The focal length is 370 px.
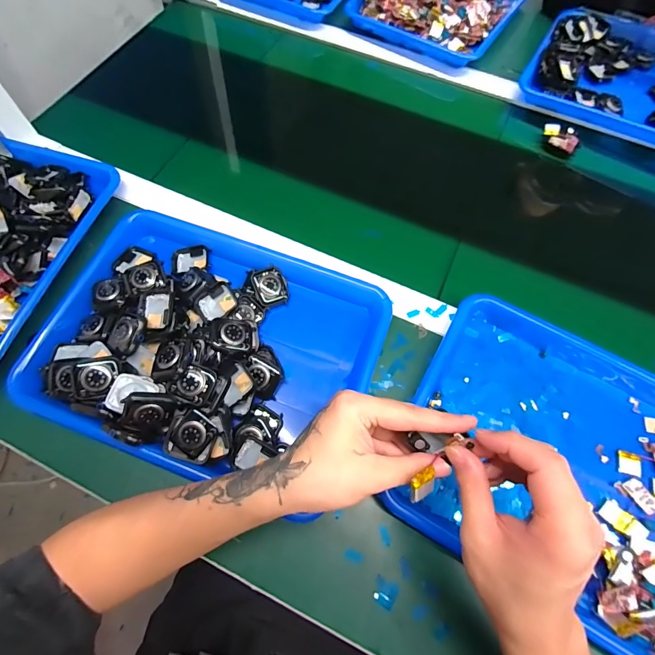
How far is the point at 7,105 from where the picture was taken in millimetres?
445

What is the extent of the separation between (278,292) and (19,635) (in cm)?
33.6

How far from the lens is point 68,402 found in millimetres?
324

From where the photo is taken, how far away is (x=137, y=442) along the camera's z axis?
31.3 cm

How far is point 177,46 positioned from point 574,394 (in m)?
0.84

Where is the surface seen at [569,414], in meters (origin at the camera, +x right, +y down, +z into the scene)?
(0.249, 0.091, 0.389)

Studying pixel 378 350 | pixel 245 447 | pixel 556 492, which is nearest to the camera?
pixel 556 492

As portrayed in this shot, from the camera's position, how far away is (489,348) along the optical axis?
411mm

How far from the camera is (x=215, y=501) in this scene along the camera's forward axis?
255mm

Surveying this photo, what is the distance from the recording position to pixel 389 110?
0.98 meters

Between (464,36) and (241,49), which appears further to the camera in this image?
(241,49)

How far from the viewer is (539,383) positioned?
1.315 feet

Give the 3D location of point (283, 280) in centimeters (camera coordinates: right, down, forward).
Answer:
(-5.0, -5.2, 41.0)

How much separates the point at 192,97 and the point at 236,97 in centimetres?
68.1

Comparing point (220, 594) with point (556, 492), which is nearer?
point (556, 492)

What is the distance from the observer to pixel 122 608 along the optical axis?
2.789ft

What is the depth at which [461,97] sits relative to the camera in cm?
64.4

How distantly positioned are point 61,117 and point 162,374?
0.48 metres

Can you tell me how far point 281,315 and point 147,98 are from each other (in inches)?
21.42

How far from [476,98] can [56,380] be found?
28.72 inches

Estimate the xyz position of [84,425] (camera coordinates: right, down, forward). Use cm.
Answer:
(-22.2, 9.0, 31.9)

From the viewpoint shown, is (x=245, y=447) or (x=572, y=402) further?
(x=572, y=402)

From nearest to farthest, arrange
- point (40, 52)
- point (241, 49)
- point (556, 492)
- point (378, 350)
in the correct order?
point (556, 492)
point (378, 350)
point (241, 49)
point (40, 52)
